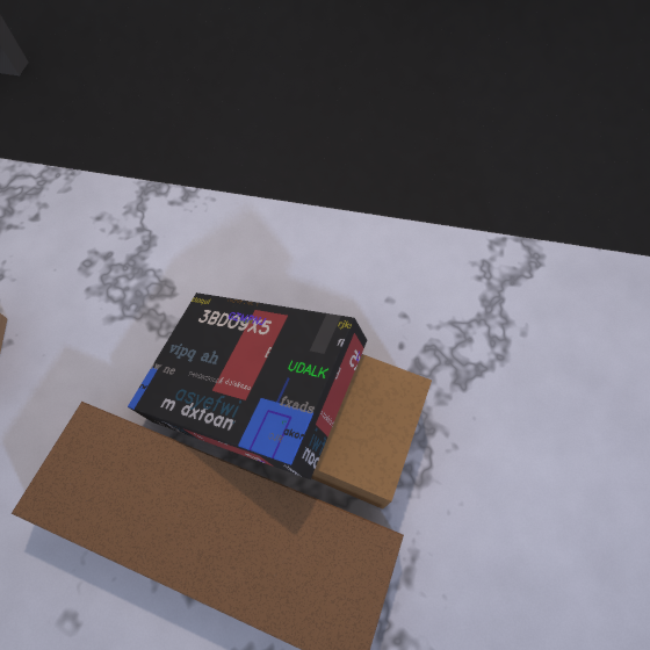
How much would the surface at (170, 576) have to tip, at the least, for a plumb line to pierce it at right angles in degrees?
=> 0
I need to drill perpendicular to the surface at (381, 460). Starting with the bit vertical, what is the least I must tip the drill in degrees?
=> 0
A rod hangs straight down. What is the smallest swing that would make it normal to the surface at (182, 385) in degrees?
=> 23
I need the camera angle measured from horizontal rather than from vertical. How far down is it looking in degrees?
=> 64
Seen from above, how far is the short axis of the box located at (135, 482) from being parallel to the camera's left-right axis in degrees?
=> 69
